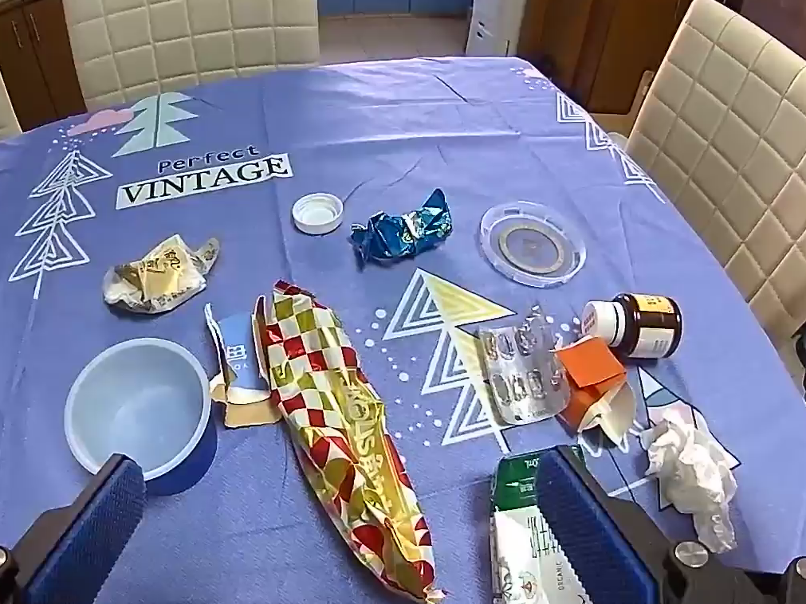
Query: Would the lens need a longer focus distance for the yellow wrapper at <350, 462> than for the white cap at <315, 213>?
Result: No
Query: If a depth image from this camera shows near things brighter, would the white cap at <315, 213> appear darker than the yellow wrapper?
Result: Yes
